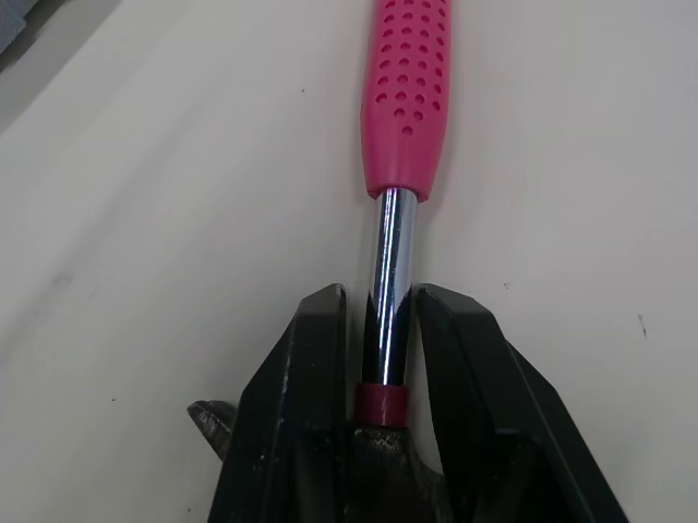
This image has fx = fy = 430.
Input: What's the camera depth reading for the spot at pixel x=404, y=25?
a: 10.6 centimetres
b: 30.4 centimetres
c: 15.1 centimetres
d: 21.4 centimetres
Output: a: 10.6 centimetres
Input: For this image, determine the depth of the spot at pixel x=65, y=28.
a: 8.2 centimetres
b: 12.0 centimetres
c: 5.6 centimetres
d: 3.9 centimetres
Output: b: 12.0 centimetres
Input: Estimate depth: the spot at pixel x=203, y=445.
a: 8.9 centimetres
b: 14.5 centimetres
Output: a: 8.9 centimetres
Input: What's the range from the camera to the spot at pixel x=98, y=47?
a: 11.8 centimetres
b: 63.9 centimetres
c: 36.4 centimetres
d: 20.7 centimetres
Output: a: 11.8 centimetres
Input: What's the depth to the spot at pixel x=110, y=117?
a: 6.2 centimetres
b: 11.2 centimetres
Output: b: 11.2 centimetres
